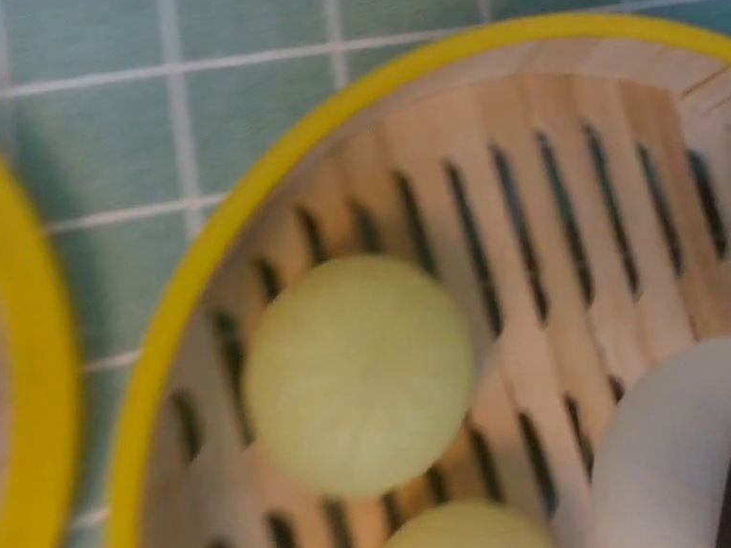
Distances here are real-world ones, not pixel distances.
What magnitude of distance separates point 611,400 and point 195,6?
166 millimetres

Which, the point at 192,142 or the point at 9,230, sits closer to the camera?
the point at 9,230

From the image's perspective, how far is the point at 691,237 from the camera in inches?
9.33

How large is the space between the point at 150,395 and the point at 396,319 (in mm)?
56

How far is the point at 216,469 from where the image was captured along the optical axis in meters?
0.215

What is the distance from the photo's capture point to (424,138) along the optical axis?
0.234 m

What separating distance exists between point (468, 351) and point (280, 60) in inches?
4.30

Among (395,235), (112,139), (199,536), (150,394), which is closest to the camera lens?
(150,394)

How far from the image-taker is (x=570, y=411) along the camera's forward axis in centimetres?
23.2

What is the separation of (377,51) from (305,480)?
0.135m

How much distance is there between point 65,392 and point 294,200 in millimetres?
76

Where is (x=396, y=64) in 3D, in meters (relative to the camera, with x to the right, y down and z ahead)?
(0.007, -0.048, 0.201)

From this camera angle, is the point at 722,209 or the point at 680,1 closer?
the point at 722,209

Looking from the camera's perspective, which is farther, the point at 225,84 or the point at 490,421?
the point at 225,84

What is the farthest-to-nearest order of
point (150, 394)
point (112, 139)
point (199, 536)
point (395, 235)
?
point (112, 139) → point (395, 235) → point (199, 536) → point (150, 394)

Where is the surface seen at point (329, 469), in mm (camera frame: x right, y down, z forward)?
(-8, 43, 190)

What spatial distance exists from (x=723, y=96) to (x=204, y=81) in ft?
0.484

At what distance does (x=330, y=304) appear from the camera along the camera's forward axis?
19.7 centimetres

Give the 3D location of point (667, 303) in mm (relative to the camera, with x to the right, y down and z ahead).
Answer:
(85, 8, 235)

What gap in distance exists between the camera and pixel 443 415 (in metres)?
0.199

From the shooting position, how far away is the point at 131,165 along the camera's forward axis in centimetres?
25.4

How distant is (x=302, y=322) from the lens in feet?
0.639

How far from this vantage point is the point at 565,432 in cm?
22.8
